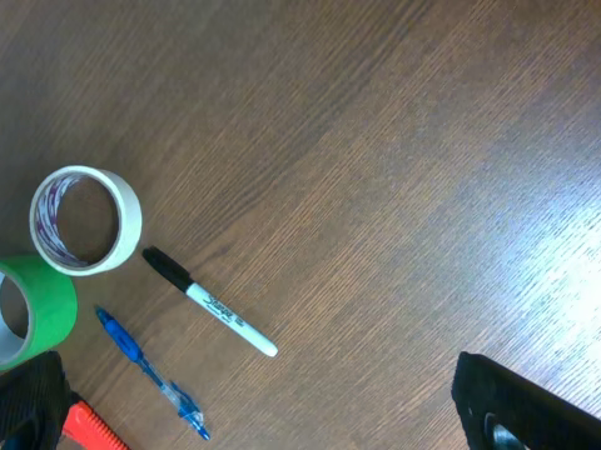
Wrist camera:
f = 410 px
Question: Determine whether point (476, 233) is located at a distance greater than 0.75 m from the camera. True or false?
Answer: False.

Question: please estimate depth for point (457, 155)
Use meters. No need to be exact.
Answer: 0.31

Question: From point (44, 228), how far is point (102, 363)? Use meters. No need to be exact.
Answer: 0.13

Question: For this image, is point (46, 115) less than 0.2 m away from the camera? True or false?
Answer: False.

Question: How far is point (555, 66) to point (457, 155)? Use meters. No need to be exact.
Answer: 0.09

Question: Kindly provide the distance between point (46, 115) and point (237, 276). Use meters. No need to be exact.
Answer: 0.22

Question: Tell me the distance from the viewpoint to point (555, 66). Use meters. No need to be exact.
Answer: 0.30

